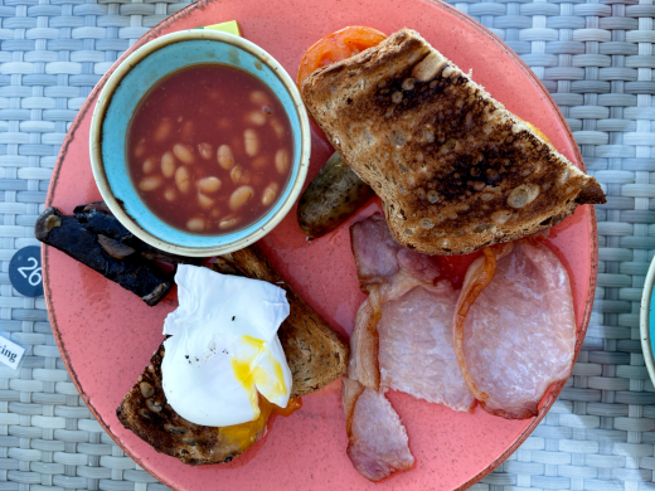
* **the buttered toast at (442,150) depth estimate:** 284 millimeters
* **sensor-to-poached egg distance:** 302 millimeters
* **direct distance the ceramic bowl at (127,103)–the poached egg at (224,348):** 127 millimeters
